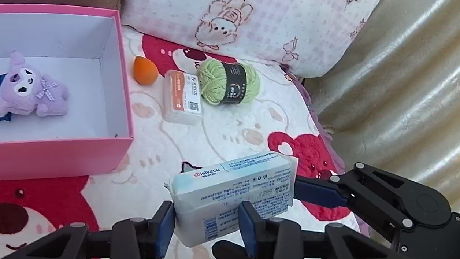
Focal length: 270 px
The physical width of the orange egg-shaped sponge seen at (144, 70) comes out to 4 centimetres.
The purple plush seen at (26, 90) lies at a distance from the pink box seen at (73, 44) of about 12 centimetres.
